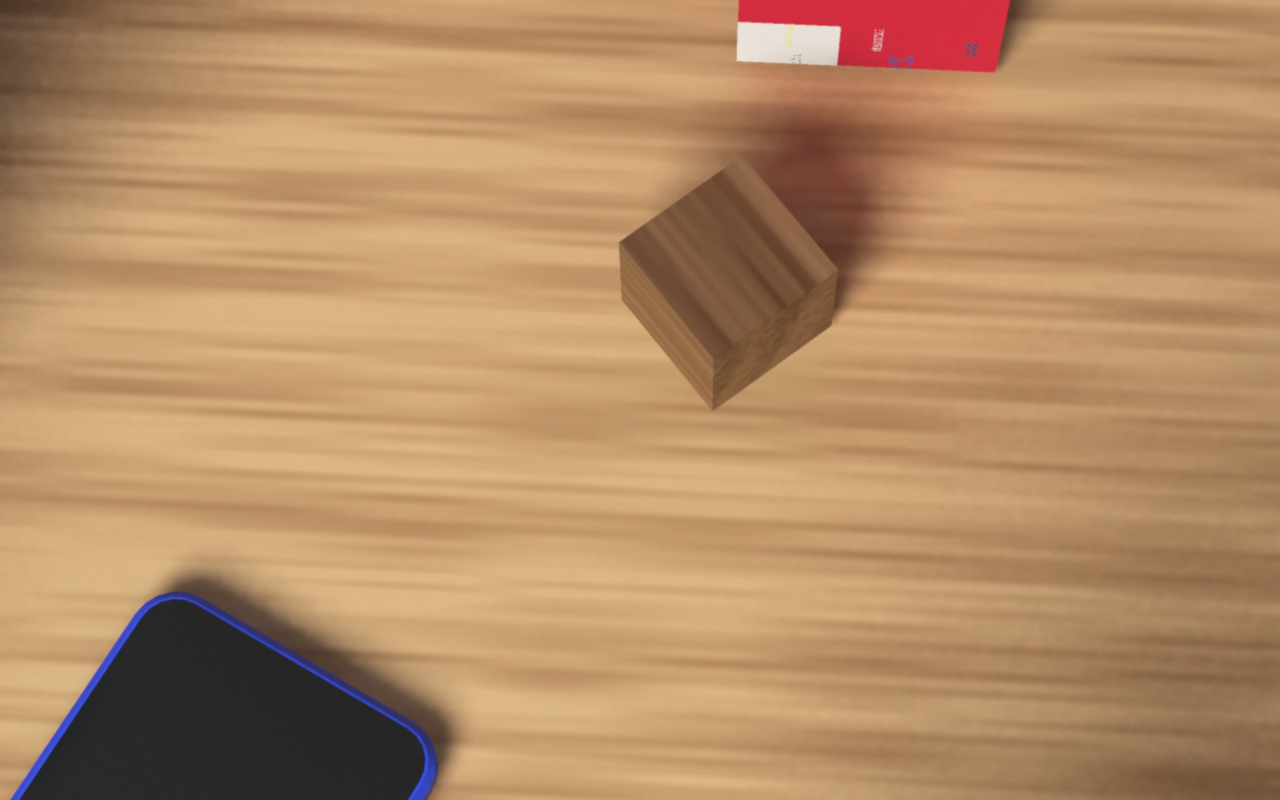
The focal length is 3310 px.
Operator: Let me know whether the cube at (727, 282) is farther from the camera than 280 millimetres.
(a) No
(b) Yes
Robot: b
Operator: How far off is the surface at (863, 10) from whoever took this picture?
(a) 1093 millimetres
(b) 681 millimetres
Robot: b
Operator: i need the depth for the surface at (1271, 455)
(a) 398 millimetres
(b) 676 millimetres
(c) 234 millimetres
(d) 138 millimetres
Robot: b
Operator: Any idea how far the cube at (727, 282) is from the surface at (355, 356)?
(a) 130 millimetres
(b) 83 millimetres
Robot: b
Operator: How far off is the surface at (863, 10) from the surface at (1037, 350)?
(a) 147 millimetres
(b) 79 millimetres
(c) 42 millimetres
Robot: b
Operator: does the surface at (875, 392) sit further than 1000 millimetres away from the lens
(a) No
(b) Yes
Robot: a
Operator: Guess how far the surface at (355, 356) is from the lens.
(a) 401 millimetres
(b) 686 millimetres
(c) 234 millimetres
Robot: b
